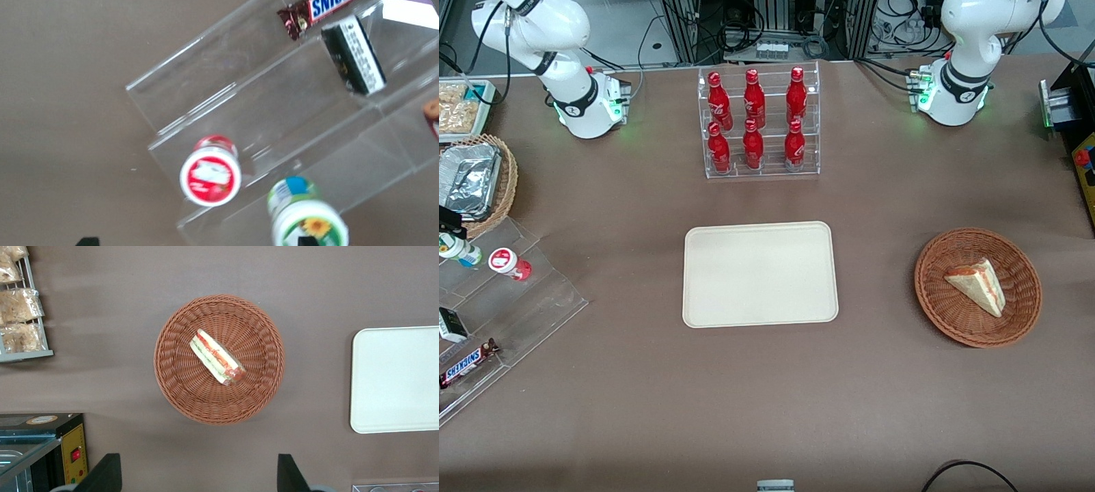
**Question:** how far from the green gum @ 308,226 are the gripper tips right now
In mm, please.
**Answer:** Distance is 123 mm.

